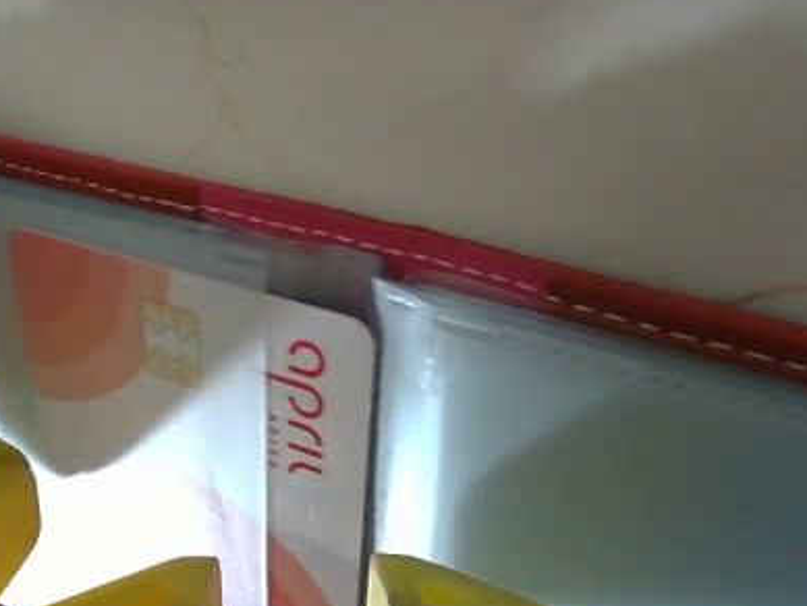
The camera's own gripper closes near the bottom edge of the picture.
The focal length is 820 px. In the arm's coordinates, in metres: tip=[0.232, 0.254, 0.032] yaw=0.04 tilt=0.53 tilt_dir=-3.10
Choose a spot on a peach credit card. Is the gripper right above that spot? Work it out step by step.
Peach credit card: pixel (202, 407)
Spot straight below the gripper: (355, 519)
Offset right in the picture ~ -0.023 m
Offset up in the picture ~ 0.010 m
Picture right, in the arm's axes = (cos(yaw), sin(yaw)) = (cos(0.04), sin(0.04)) = (0.999, 0.040)
Picture up, in the arm's axes = (-sin(yaw), cos(yaw)) = (-0.040, 0.999)
Move = offset right * picture right + offset up * picture up = -0.023 * (0.999, 0.040) + 0.010 * (-0.040, 0.999) = (-0.023, 0.009) m
Goal = tip + move = (0.232, 0.254) + (-0.023, 0.009) = (0.209, 0.263) m
Distance to move = sqrt((-0.023)**2 + 0.009**2) = 0.025 m
Lined up (within 0.02 m)? 0.025 >= 0.02, so no
